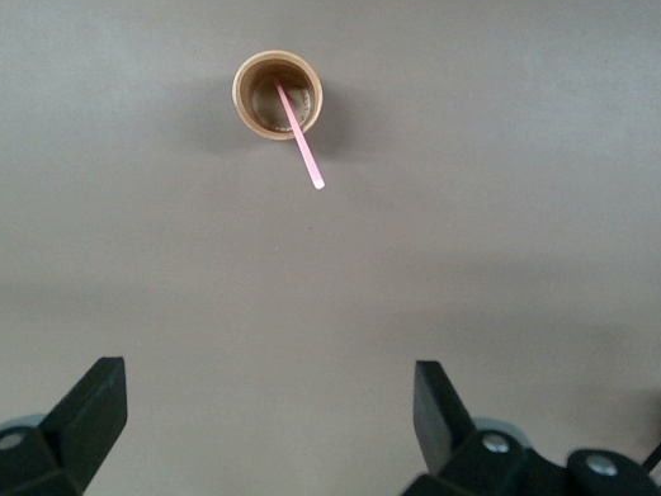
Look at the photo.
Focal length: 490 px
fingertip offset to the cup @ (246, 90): left by 47 millimeters, up by 124 millimeters, forward by 344 millimeters
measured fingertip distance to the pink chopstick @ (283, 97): 376 millimeters
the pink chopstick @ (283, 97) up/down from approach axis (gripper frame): up by 118 millimeters
